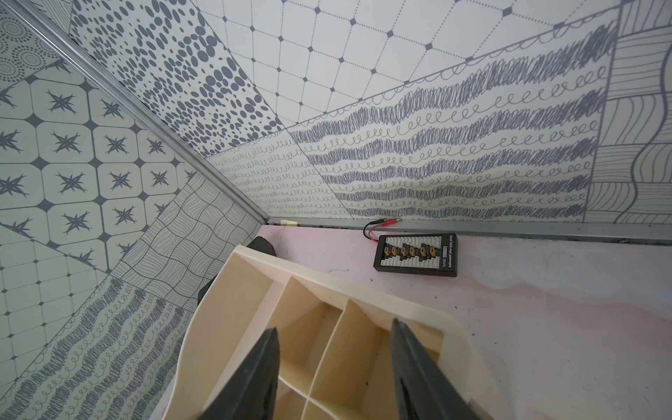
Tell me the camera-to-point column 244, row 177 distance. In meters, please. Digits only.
0.690
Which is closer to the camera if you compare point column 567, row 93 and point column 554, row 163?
point column 567, row 93
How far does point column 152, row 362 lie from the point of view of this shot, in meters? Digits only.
0.609
